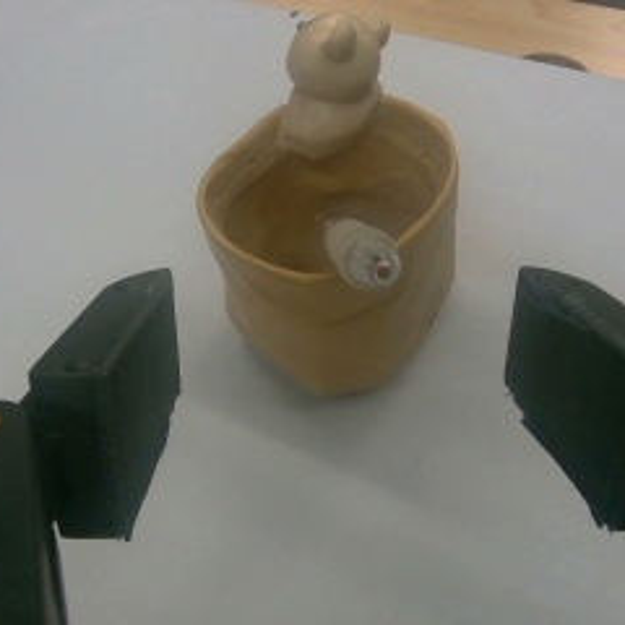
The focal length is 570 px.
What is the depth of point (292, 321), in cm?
16.1
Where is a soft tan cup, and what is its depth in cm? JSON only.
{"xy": [334, 326], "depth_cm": 16.0}
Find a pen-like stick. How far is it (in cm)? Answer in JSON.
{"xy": [360, 251], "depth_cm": 13.3}
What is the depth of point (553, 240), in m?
0.238
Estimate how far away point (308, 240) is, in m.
0.210
